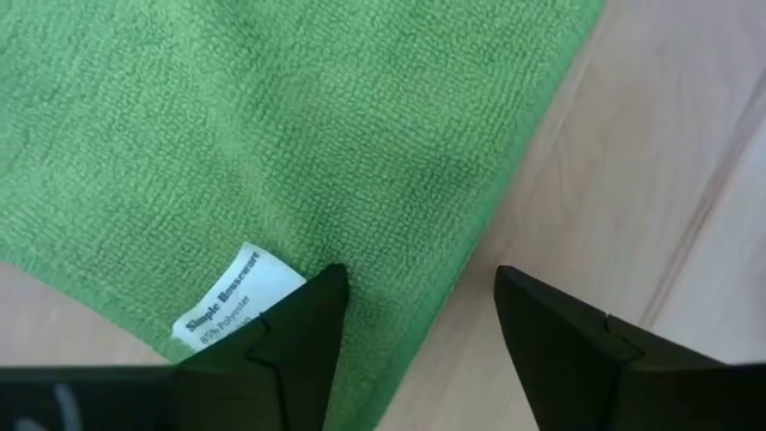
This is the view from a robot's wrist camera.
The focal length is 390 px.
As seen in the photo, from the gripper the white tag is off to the left.
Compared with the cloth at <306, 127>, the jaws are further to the right in the image.
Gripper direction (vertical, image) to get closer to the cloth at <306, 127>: up.
